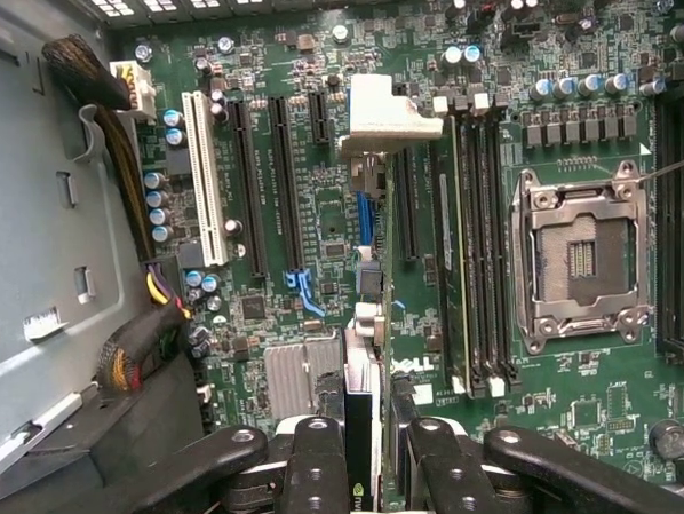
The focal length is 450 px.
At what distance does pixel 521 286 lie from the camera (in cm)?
24.9

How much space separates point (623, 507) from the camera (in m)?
0.079

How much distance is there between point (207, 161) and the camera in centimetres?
22.1

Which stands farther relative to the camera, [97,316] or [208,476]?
[97,316]

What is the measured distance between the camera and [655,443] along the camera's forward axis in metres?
0.263

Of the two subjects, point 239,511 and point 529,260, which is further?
point 529,260

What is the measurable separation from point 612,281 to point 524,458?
0.193m

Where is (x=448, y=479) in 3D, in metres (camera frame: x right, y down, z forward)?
(0.021, 0.043, 0.086)

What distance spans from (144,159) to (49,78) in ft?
0.210

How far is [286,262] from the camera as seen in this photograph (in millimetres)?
243

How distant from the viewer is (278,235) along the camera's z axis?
0.241m

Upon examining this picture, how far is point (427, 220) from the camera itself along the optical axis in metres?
0.243

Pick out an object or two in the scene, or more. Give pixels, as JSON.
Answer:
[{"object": "gpu", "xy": [360, 437]}]

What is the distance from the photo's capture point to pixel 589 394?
0.856ft

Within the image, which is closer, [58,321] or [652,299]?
[58,321]

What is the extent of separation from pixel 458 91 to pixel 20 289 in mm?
213

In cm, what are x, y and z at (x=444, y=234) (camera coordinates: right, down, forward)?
(5.2, -1.2, 23.1)

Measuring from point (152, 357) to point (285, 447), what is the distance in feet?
0.376
